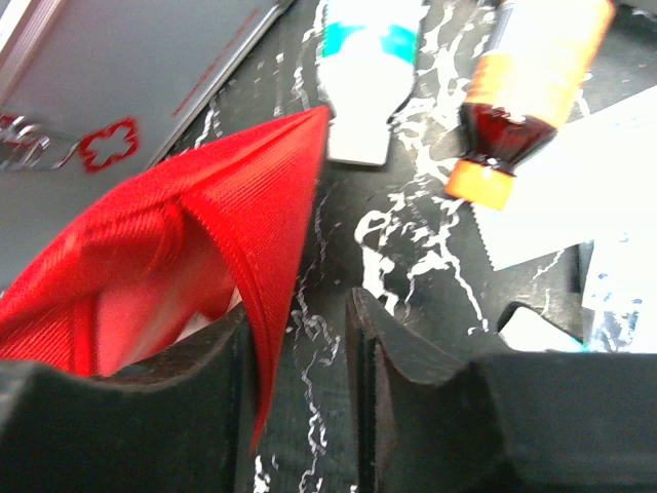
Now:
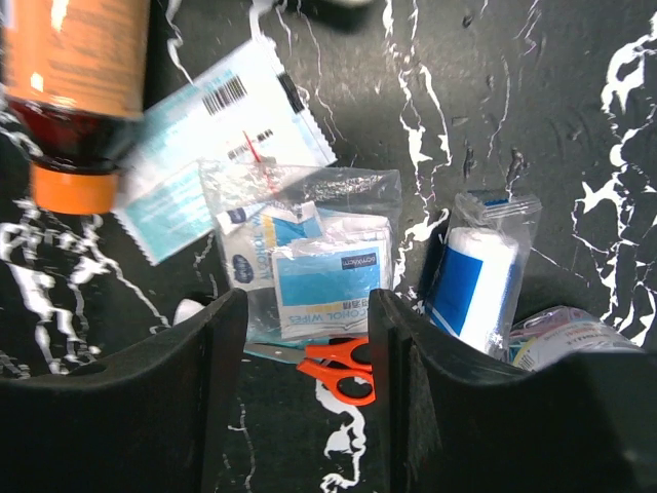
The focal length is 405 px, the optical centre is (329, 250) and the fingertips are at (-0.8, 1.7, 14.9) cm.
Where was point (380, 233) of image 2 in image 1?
out of view
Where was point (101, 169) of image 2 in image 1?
[511, 173]
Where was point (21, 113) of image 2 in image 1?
[478, 116]
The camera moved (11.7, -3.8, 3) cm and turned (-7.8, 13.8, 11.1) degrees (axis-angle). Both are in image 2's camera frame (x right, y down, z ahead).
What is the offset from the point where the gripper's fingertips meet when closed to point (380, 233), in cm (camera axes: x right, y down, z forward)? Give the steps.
In image 1: out of view, so can't triangulate
Depth ~ 18.0 cm
Right of the camera = (x - centre x) * depth / focal length = (380 - 329) * 18.0 / 405 = 2.3 cm
Down from the camera = (y - centre y) * depth / focal length = (233 - 250) * 18.0 / 405 = -0.8 cm
Offset = (right, down, depth) - fingertips = (2.3, -0.8, 18.0) - (-0.8, 1.7, 14.9) = (3.1, -2.5, 3.1) cm
Between the fingers? no
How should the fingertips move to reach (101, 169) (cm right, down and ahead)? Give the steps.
In image 1: (511, 173)
Lens distortion: small
Corrected for the turn = (511, 173) rotated by (7.8, -13.8, -11.1) degrees = (386, 98)
Shift in x = 386 - 101 = 285 px
Pixels from centre = 386 - 329 = 57 px
Depth = (focal length * move right - pixels from centre * move ahead) / shift = (405 * 11.7 - 57 * 3) / 285 = (4738.5 - 171) / 285 = 4567.5 / 285 = 16.0 cm
Right of the camera = (x - centre x) * depth / focal length = (101 - 329) * 16.0 / 405 = -9.0 cm
Down from the camera = (y - centre y) * depth / focal length = (169 - 250) * 16.0 / 405 = -3.2 cm
Offset = (right, down, depth) - fingertips = (-9.0, -3.2, 16.0) - (-0.8, 1.7, 14.9) = (-8.2, -4.9, 1.1) cm
Between the fingers? no
